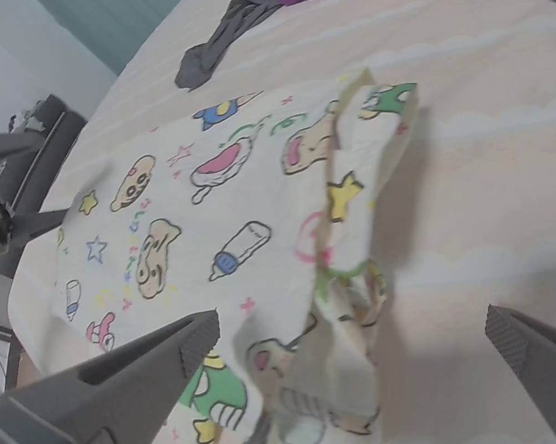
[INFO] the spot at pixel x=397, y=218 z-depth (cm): 13
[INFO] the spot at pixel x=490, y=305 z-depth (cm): 9
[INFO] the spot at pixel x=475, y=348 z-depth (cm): 9
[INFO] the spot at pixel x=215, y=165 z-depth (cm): 16
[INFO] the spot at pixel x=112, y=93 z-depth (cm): 71
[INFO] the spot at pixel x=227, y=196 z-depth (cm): 15
